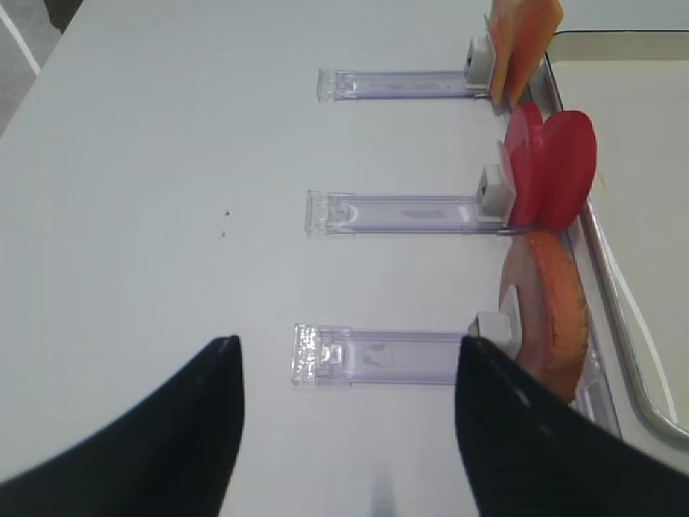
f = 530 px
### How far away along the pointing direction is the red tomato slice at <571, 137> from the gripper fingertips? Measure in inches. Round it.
Something like 9 inches.

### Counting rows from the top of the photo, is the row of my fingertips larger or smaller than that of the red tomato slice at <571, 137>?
The row number is larger for the fingertips.

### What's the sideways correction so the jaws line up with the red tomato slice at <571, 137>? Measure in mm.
It comes to 141 millimeters to the right.

